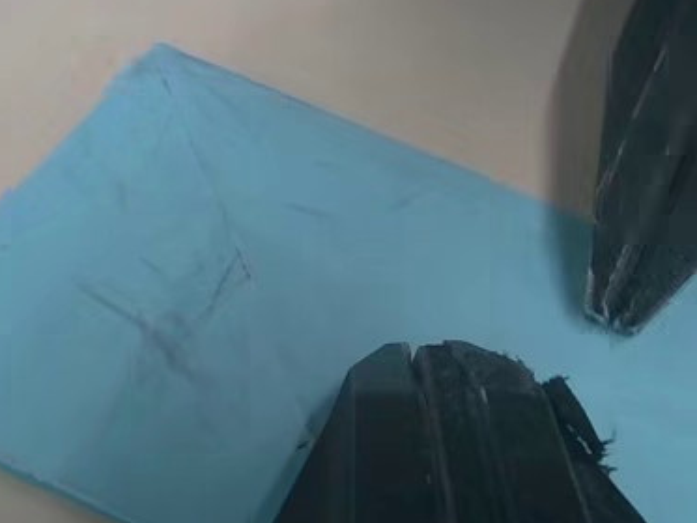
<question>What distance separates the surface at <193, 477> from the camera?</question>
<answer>8.7 centimetres</answer>
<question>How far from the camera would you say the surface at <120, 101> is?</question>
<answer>12.1 centimetres</answer>
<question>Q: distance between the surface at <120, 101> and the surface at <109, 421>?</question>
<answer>5.5 centimetres</answer>
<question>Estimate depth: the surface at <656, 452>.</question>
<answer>9.1 centimetres</answer>
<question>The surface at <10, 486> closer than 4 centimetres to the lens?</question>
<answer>No</answer>
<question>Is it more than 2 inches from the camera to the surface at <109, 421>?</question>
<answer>Yes</answer>
